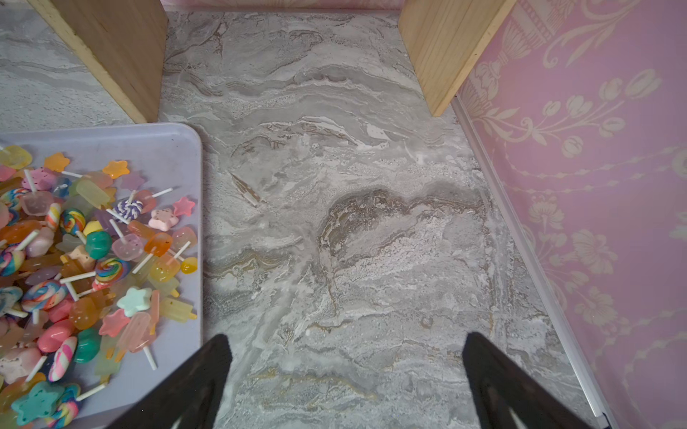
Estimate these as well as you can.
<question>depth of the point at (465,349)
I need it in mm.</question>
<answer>95 mm</answer>
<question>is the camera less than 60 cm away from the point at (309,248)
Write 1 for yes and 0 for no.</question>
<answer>1</answer>
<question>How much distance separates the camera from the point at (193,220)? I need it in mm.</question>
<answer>258 mm</answer>
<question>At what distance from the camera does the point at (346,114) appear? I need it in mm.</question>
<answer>345 mm</answer>
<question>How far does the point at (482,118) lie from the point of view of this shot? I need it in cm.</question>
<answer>41.8 cm</answer>
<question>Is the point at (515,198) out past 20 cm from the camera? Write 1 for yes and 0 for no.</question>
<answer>1</answer>
